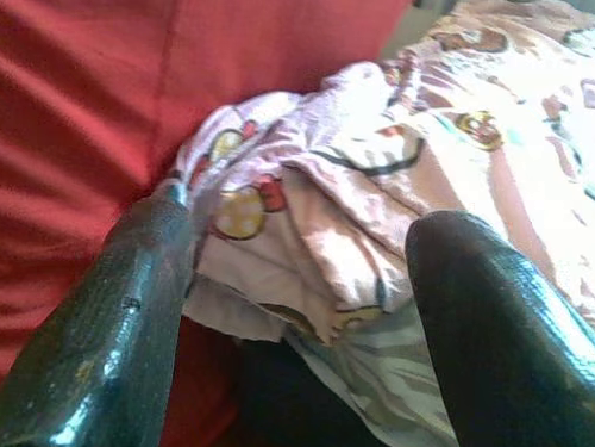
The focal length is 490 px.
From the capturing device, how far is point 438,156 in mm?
531

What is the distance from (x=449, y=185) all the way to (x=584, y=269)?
6.11 inches

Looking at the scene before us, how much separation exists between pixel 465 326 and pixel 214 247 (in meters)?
0.456

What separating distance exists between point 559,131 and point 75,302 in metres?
0.752

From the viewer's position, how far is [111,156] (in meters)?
0.441

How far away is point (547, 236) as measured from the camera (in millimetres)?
516

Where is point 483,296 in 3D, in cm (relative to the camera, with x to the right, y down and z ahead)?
(2.7, 1.1, 7.3)

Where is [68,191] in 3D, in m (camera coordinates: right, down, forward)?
(-0.204, -0.028, 0.412)

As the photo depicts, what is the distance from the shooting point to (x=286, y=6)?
0.570m

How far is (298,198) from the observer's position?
1.698 feet

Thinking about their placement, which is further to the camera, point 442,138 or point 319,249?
point 442,138

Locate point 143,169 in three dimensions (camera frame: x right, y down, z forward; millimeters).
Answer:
(-168, -58, 509)

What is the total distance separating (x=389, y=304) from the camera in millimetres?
481

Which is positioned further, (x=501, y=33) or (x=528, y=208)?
(x=501, y=33)

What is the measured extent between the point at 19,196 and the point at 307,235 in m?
0.267

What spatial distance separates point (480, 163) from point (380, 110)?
0.178 metres

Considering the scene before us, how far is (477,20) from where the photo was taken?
124.0cm

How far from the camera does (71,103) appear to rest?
361 mm

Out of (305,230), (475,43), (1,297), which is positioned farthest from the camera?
(475,43)

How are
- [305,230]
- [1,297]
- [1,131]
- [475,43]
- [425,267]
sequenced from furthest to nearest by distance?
[475,43], [305,230], [1,297], [1,131], [425,267]

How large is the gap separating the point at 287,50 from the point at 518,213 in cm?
36.4

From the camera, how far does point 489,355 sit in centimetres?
7.1

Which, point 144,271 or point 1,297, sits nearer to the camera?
point 144,271
